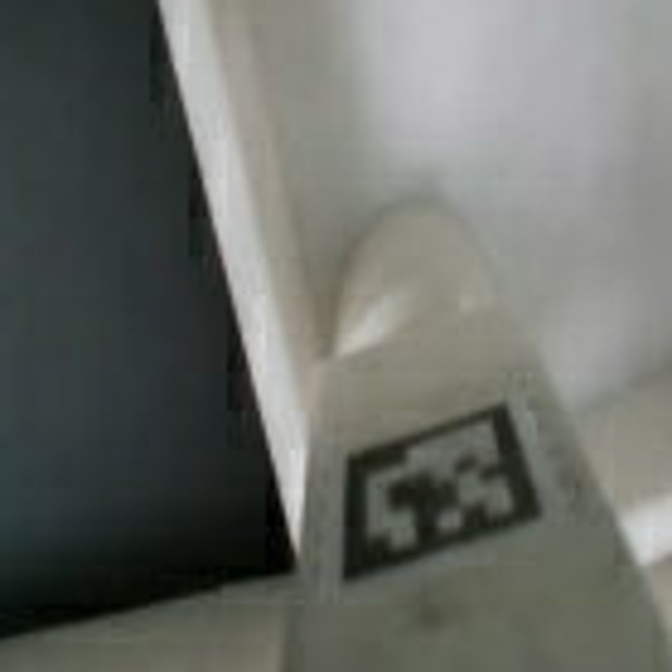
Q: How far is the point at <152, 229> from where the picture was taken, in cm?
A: approximately 15.9 centimetres
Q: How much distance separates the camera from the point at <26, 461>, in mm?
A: approximately 173 millimetres
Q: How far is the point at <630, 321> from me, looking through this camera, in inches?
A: approximately 5.9 inches
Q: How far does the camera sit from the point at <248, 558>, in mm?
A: approximately 175 millimetres
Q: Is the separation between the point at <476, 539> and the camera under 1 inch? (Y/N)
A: N
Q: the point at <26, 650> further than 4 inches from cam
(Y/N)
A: Y
